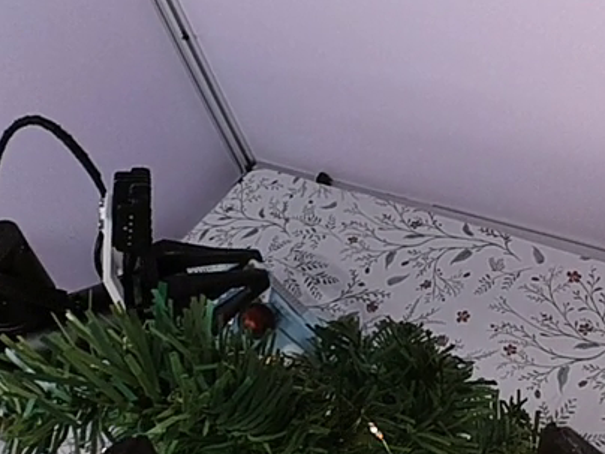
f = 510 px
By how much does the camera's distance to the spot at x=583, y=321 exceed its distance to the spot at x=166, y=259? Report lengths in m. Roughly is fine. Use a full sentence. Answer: Subtracting the depth of the spot at x=166, y=259 from that of the spot at x=583, y=321 gives 0.14 meters.
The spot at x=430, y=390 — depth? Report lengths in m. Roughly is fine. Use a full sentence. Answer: From where the picture was taken, the spot at x=430, y=390 is about 0.19 meters away.
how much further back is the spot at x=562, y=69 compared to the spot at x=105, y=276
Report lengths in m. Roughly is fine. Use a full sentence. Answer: The depth of the spot at x=562, y=69 minus the depth of the spot at x=105, y=276 comes out to 0.14 meters.
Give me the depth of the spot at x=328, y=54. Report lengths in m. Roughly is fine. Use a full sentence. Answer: The camera is separated from the spot at x=328, y=54 by 0.67 meters.
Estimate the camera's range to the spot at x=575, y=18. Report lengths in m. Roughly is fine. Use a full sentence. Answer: The spot at x=575, y=18 appears at a camera distance of 0.41 meters.
